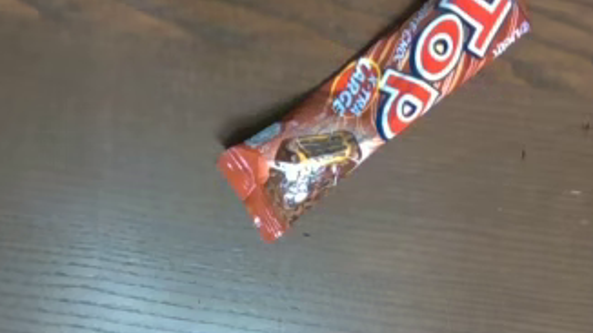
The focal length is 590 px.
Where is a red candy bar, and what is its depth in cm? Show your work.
Pixel: (301, 155)
Edge pixels: (355, 58), (409, 125)
Size in pixels = √((409 - 355)² + (125 - 58)²) = 86 px
Real size ≈ 4.4 cm
Distance = focal length × real size / size in pixels = 590 × 4.4 / 86 = 30.2 cm
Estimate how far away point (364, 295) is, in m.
0.321
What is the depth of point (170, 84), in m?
0.295
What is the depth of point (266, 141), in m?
0.283
